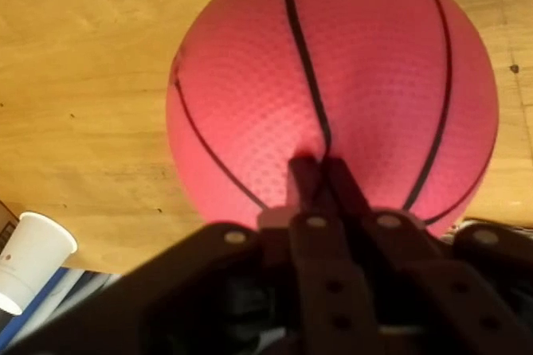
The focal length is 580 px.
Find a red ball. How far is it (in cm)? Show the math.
Location: (340, 72)
Opposite edges: (170, 84), (496, 97)
Size in the image = sqrt((496 - 170)**2 + (97 - 84)**2) = 326 px
Physical size ~ 10.2 cm
Depth = focal length * physical size / size in the image = 580 * 10.2 / 326 = 18.1 cm
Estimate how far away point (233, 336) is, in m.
0.12
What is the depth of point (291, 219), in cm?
13.4
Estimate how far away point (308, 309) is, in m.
0.09
